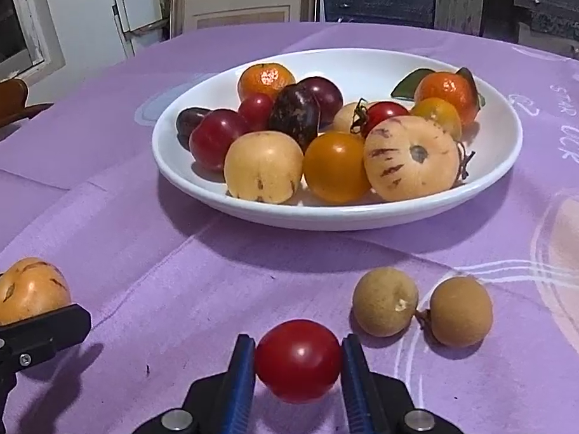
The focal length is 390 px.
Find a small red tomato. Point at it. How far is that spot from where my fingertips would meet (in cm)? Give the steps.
Where the fingertips would meet: pixel (298, 358), depth: about 12.9 cm
Small red tomato: pixel (300, 353), depth: about 11.2 cm
Forward = object depth - fingertip depth = 11.2 - 12.9 = -1.7 cm
Right of the fingertips: about 0.0 cm
Down from the fingertips: about -0.7 cm
Total distance = sqrt(forward^2 + right^2 + down^2) = sqrt((-1.7)^2 + 0.0^2 + (-0.7)^2) = 1.8 cm
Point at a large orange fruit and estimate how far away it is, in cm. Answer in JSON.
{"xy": [455, 89], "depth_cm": 22.8}
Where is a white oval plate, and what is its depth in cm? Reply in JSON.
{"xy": [364, 72], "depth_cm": 33.4}
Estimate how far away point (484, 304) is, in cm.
14.1
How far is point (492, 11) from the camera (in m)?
1.014
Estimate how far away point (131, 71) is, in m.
0.530
